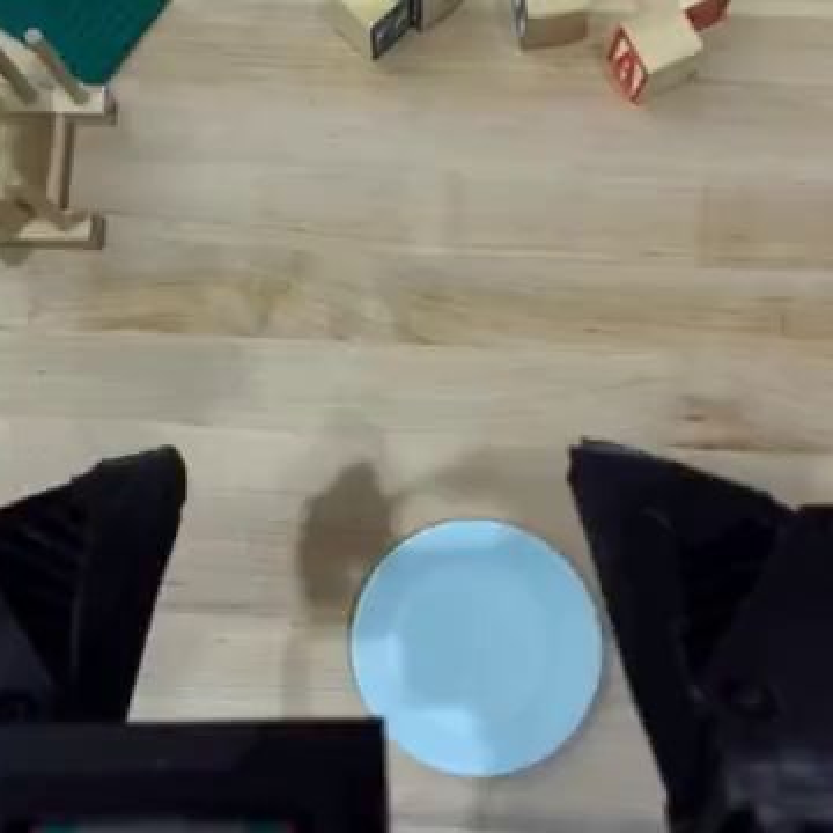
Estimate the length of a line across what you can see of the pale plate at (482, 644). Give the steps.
Physical span ≈ 11.4 cm
Edges: (477, 521), (477, 776)
Span in pixels = 776 - 521 = 255 px
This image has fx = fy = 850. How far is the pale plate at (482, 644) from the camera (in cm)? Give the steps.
Depth = focal length * physical span / span in pixels = 850 * 11.4 / 255 = 38.0 cm
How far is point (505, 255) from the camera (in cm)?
42.4
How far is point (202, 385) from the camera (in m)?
0.421
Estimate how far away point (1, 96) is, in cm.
42.9
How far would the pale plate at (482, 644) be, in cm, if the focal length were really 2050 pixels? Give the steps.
Depth = focal length * physical span / span in pixels = 2050 * 11.4 / 255 = 91.6 cm
